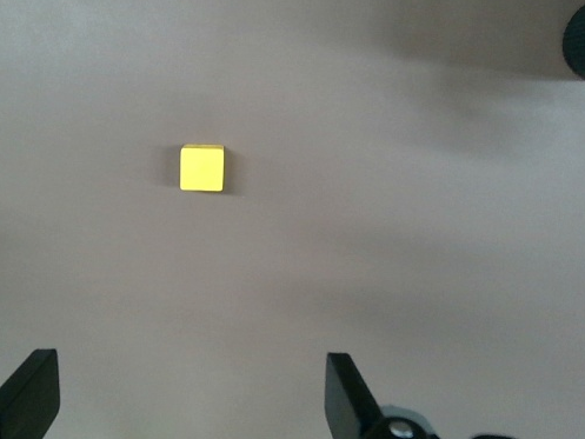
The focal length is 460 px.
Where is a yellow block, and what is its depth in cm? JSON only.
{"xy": [201, 161], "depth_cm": 52.8}
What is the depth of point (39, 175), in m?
0.589
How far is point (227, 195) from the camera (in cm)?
58.8
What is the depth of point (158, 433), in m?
0.668
